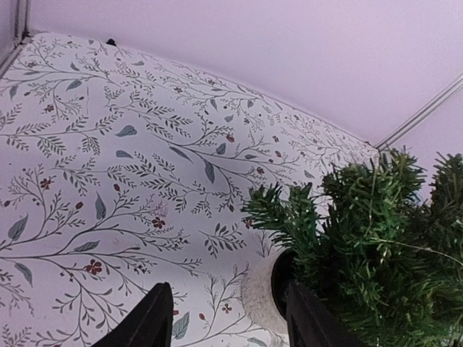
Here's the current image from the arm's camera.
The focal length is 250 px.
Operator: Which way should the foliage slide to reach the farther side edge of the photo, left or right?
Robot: left
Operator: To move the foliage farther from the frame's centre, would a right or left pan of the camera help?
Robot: left
